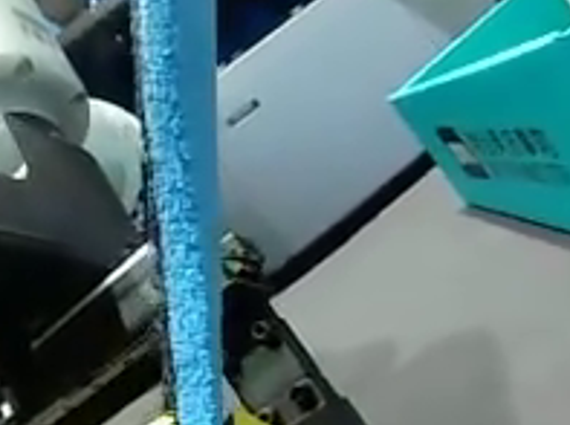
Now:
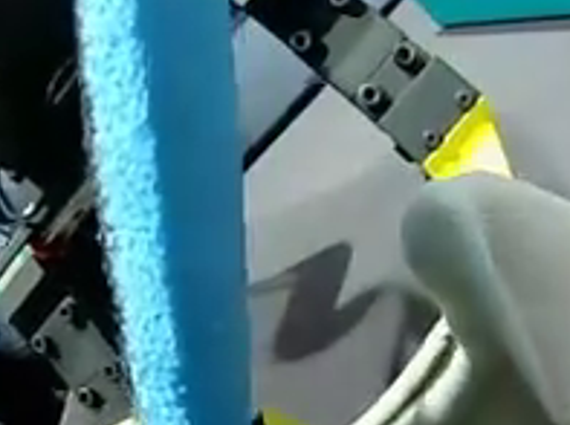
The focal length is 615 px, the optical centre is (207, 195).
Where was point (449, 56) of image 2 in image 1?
[467, 240]
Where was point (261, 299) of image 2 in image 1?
out of view
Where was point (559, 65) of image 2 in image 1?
[552, 288]
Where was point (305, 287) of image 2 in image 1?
out of view
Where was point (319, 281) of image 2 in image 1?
out of view
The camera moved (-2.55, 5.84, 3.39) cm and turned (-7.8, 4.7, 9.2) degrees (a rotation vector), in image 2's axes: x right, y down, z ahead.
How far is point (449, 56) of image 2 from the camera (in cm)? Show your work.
Same point in image 1: (467, 240)
Lens distortion: too large to triangulate
Estimated depth ≈ 51.5 cm
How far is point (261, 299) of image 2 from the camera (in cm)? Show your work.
Same point in image 1: out of view, so can't triangulate
Estimated depth ≈ 47.9 cm
